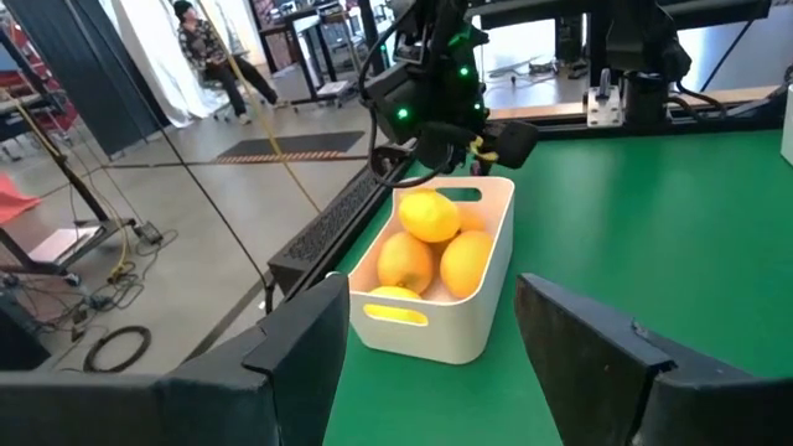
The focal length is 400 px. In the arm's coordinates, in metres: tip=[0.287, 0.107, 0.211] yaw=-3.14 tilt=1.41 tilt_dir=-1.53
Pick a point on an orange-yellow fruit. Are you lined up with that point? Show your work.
Orange-yellow fruit: at (466, 254)
Spot straight below the gripper: below the image
Gap right in the image ~ 0.019 m
Gap up in the image ~ 0.230 m
Image right, in the arm's axes = (cos(yaw), sin(yaw)) = (cos(-3.14), sin(-3.14)) = (-1.000, -0.002)
Image up, in the arm's axes = (-sin(yaw), cos(yaw)) = (0.002, -1.000)
Move = gap right * image right + gap up * image up = 0.019 * (-1.000, -0.002) + 0.230 * (0.002, -1.000) = (-0.019, -0.230) m
New position = tip + move = (0.287, 0.107) + (-0.019, -0.230) = (0.268, -0.123) m
Distance to move = sqrt((-0.019)**2 + (-0.230)**2) = 0.231 m
Lined up (within 0.02 m)? 0.231 >= 0.02, so no
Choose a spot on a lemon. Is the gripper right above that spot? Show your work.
Lemon: at (428, 209)
Spot straight below the gripper: below the image
Gap right in the image ~ -0.008 m
Gap up in the image ~ 0.266 m
Image right, in the arm's axes = (cos(yaw), sin(yaw)) = (cos(-3.14), sin(-3.14)) = (-1.000, -0.002)
Image up, in the arm's axes = (-sin(yaw), cos(yaw)) = (0.002, -1.000)
Move = gap right * image right + gap up * image up = -0.008 * (-1.000, -0.002) + 0.266 * (0.002, -1.000) = (0.009, -0.266) m
New position = tip + move = (0.287, 0.107) + (0.009, -0.266) = (0.296, -0.159) m
Distance to move = sqrt(0.009**2 + (-0.266)**2) = 0.266 m
Lined up (within 0.02 m)? 0.266 >= 0.02, so no
